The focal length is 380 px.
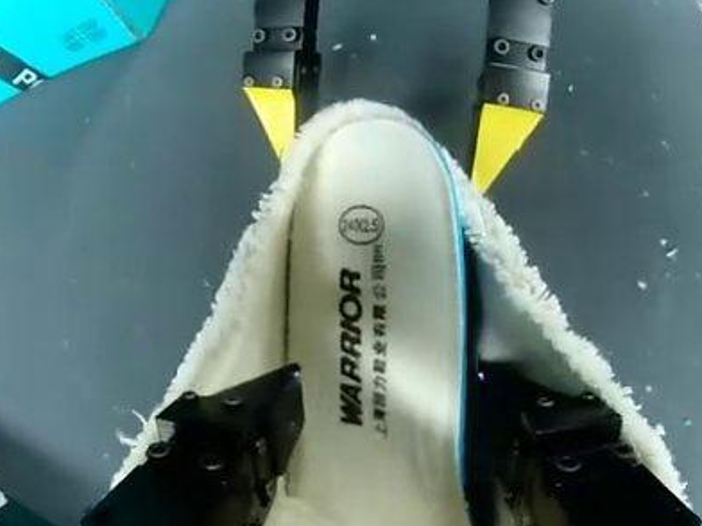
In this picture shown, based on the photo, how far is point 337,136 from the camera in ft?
0.372

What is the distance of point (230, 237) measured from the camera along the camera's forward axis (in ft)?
0.542

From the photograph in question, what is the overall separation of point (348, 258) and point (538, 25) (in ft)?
0.315

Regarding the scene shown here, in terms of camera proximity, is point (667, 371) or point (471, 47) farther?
point (471, 47)

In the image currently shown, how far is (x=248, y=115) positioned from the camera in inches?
6.83

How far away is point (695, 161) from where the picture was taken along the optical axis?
0.141 m

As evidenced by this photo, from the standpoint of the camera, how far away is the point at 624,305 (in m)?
0.138

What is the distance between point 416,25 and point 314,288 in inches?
5.96

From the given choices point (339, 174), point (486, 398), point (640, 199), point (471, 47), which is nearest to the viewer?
point (486, 398)

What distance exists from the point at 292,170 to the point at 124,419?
0.158m

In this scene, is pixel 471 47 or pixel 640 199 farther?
pixel 471 47

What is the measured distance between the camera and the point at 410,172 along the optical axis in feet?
0.353

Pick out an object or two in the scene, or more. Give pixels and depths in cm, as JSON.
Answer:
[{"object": "insole", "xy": [378, 337], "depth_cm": 10.4}]

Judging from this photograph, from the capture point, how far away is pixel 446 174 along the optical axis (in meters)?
0.107

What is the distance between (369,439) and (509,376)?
0.042 metres

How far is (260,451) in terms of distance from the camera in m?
0.078

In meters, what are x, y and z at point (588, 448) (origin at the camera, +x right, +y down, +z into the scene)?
(0.047, 0.039, 0.059)

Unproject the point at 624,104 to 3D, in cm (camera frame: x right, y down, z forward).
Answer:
(14.5, -8.3, 15.1)
